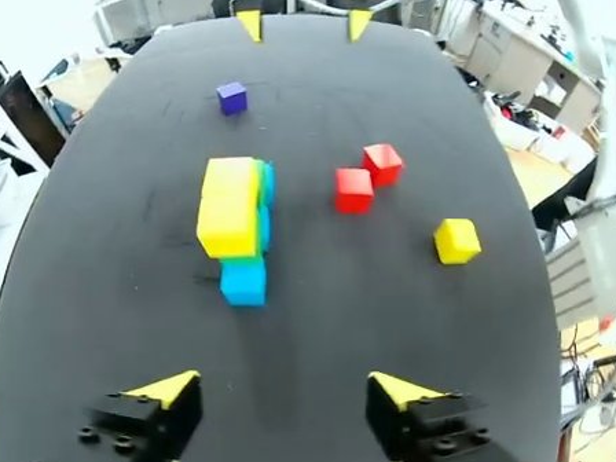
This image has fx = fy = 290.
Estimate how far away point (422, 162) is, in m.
0.29
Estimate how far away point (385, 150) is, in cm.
26.1
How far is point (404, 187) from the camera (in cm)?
28.1
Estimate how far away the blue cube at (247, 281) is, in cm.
21.4
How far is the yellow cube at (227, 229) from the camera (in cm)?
17.8
